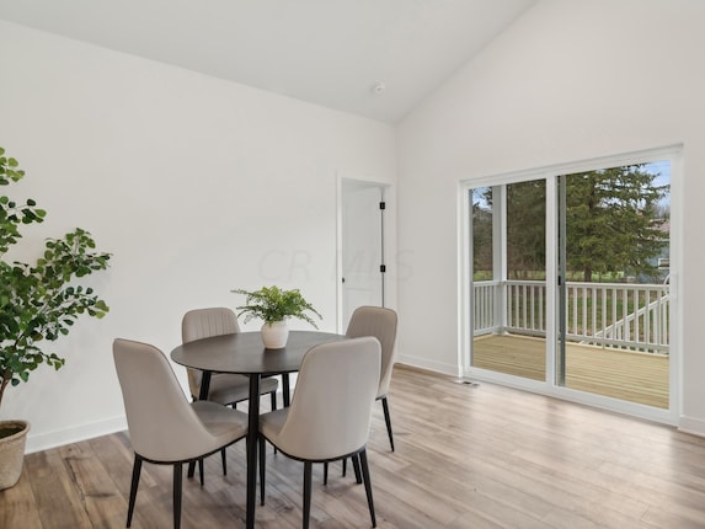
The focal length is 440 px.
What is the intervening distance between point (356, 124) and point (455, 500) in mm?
3531

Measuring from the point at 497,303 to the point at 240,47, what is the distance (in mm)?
3148

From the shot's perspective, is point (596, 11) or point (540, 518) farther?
point (596, 11)

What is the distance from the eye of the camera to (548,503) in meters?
2.18

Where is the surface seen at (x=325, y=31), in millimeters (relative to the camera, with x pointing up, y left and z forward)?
(1801, 212, 3413)

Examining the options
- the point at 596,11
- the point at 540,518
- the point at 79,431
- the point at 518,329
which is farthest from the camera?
the point at 518,329

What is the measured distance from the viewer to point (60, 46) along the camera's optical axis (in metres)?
2.78

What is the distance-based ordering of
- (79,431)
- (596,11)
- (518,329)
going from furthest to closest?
(518,329) > (596,11) > (79,431)

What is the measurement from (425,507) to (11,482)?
2179 mm

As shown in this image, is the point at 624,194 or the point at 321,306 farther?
the point at 321,306

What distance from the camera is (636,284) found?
11.4ft

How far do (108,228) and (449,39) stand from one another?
10.4ft

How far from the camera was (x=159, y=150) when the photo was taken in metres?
3.22

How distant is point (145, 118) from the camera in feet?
10.3

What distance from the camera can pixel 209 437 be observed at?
6.05 feet

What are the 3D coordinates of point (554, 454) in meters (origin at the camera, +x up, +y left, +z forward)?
(-1.14, -1.21, 2.71)

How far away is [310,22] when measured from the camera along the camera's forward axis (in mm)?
3297

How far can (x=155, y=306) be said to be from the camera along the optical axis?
3.20 metres

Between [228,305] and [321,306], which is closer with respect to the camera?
[228,305]

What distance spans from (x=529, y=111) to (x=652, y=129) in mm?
950

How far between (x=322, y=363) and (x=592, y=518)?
148 cm

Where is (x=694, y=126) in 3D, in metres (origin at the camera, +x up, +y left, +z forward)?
(0.91, -2.24, 3.00)

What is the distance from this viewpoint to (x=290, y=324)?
408cm
